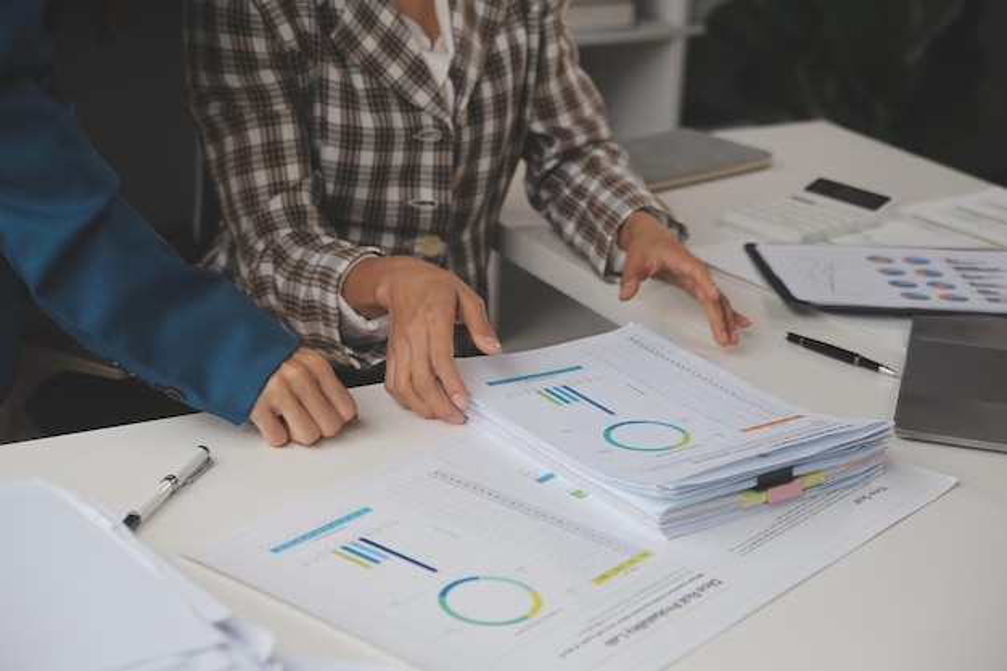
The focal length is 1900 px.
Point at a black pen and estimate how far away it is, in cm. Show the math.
Pixel: (840, 354)
Endpoints: (787, 335), (898, 375)
Apparent size = sqrt((898 - 787)^2 + (375 - 335)^2) = 118 px
True size: about 10.5 cm
Depth = focal length * true size / apparent size = 1900 * 10.5 / 118 = 169.1 cm
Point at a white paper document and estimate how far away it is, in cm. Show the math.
Pixel: (665, 427)
Endpoints: (465, 382), (874, 472)
Apparent size = sqrt((874 - 465)^2 + (472 - 382)^2) = 419 px
True size: about 32.4 cm
Depth = focal length * true size / apparent size = 1900 * 32.4 / 419 = 146.9 cm
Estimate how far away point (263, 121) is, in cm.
182.0
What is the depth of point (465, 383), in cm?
154.9
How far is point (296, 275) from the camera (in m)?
1.754
